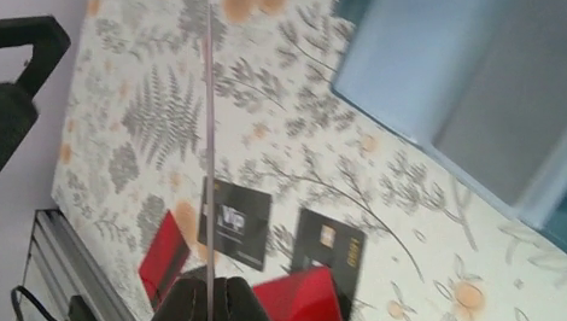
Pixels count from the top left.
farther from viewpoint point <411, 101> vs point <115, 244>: point <115, 244>
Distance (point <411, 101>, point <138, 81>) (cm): 33.9
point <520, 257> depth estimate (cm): 24.1
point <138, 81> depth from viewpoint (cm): 52.5
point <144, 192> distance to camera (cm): 50.1
